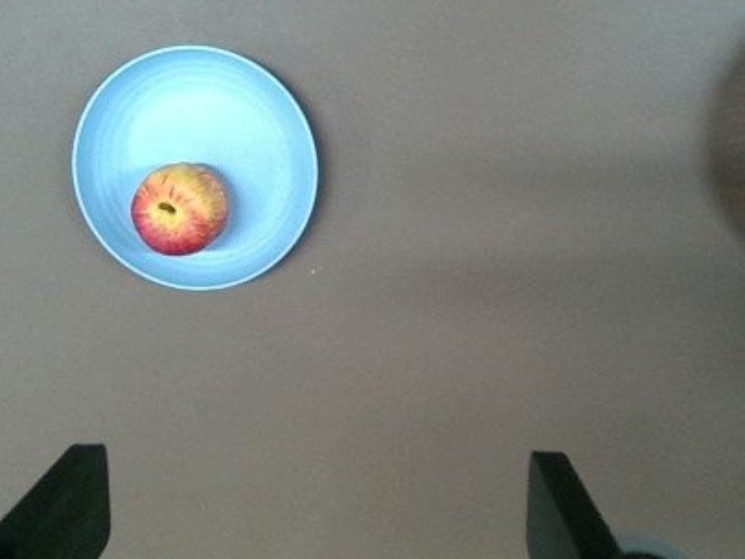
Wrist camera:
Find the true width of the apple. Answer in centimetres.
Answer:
7.4
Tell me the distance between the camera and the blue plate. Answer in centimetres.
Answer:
58.7
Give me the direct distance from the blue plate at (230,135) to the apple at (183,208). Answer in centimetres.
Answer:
8.2
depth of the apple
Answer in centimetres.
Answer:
54.0
